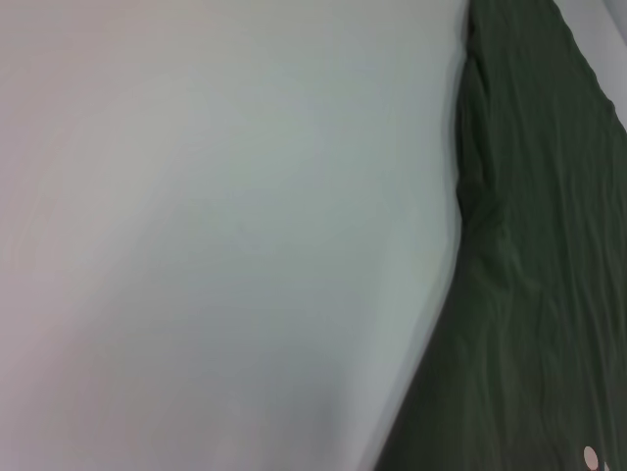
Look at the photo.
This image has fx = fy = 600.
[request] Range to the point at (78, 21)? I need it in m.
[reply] 0.174 m
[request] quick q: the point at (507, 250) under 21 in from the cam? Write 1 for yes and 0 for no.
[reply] 1
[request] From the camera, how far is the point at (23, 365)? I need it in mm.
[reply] 134 mm
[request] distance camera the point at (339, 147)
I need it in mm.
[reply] 256 mm
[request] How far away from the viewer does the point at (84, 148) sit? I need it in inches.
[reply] 6.4 in
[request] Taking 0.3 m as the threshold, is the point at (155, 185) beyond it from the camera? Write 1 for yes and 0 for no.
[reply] 0
